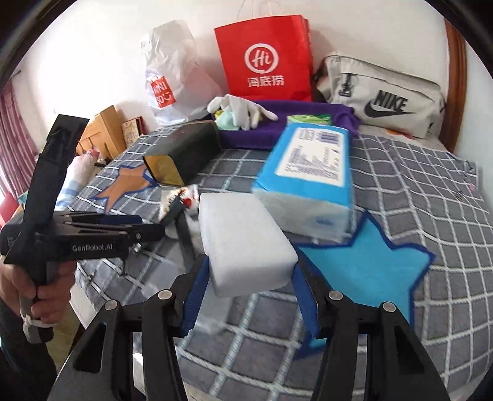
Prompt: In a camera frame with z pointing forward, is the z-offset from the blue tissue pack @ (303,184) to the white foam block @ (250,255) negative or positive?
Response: negative

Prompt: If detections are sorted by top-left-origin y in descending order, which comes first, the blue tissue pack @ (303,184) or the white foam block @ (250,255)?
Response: the white foam block

